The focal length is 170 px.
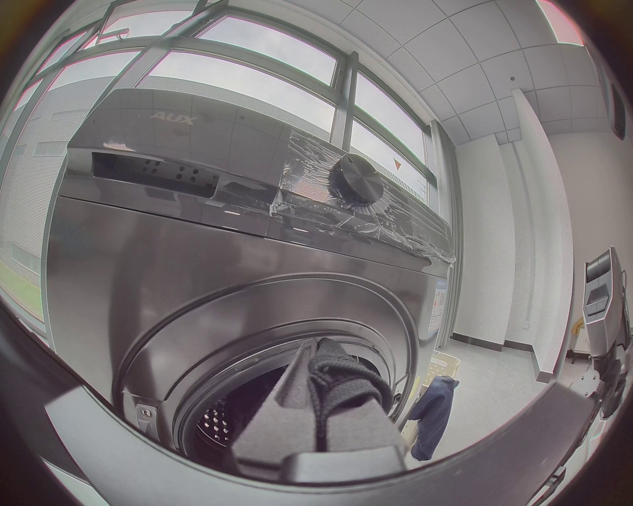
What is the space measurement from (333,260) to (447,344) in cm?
242.5

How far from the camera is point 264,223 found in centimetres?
13.2

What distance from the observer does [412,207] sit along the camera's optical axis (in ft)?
0.772

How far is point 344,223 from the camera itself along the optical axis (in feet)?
0.540

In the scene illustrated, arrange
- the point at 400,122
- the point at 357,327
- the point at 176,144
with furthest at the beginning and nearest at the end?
the point at 400,122
the point at 357,327
the point at 176,144

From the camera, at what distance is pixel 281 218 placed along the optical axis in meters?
0.138

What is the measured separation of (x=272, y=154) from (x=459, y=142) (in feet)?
11.169

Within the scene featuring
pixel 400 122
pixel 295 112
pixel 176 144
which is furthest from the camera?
pixel 400 122

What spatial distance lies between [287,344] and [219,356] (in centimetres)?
6.3

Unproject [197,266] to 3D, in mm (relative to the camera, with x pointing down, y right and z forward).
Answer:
(10, -87, 111)

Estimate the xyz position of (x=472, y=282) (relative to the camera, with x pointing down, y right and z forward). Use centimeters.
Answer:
(38.7, 198.9, 169.0)

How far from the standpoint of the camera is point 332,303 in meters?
0.176

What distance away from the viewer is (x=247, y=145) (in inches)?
4.77

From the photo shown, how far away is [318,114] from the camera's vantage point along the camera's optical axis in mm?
1046

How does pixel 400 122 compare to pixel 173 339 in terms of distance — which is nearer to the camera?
pixel 173 339

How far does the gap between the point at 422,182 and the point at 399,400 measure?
217.2 cm

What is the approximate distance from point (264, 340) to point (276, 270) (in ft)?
0.219

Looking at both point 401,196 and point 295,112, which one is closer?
point 401,196

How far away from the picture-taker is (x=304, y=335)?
0.161 meters

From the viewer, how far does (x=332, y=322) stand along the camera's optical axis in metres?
0.178

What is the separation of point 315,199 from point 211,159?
0.089m

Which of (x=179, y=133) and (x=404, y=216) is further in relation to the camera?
(x=404, y=216)

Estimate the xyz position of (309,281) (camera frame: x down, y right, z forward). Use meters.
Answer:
(0.027, -0.006, 0.160)
